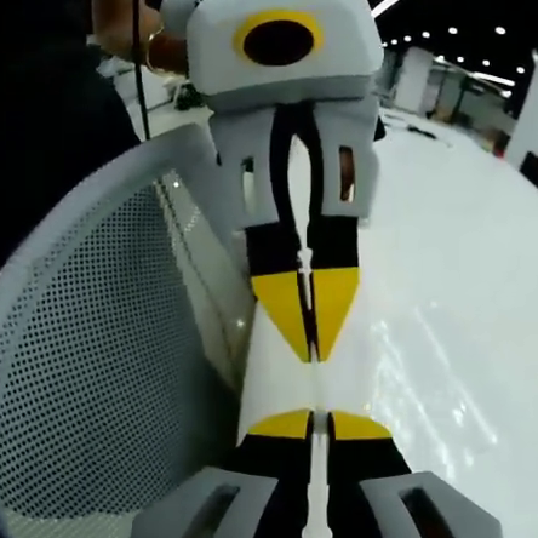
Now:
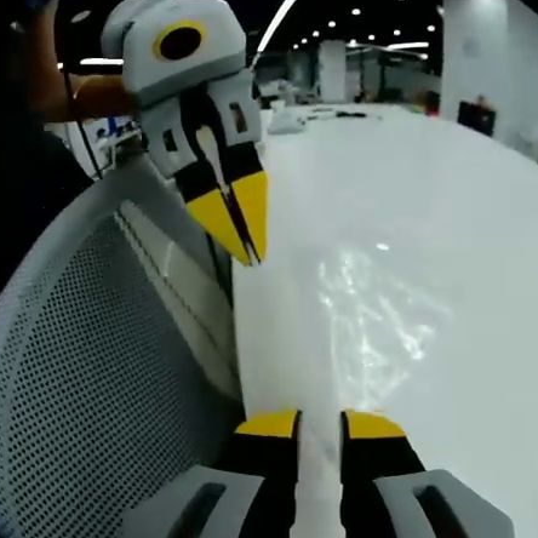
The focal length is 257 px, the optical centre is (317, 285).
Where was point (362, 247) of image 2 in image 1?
[408, 298]
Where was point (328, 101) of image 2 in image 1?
[401, 107]
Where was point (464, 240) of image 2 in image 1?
[504, 318]
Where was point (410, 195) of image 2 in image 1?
[466, 249]
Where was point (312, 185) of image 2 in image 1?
hidden
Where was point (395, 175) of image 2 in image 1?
[456, 219]
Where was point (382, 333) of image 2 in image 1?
[401, 401]
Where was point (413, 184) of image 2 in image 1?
[471, 236]
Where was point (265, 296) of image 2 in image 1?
hidden
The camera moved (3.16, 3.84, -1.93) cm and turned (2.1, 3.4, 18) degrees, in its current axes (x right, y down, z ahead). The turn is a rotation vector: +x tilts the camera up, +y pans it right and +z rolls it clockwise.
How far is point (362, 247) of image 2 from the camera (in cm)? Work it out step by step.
Match in image 1: (408, 298)
Lens distortion: small
With the camera's turn undone = (408, 298) rotated by (-2.1, -3.4, -18) degrees = (392, 281)
Shift in y = 281 - 247 = 34 px
Pixels from centre = 281 - 285 = -4 px
Depth = (focal length · move down - pixels from centre · move ahead) / shift = (257 · 3.84 - (-4) · (-1.93)) / 34 = (986.88 - 7.72) / 34 = 979.16 / 34 = 28.8 cm
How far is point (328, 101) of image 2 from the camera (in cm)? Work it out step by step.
Match in image 1: (401, 107)
Lens distortion: too large to triangulate
Estimated depth ≈ 428.9 cm
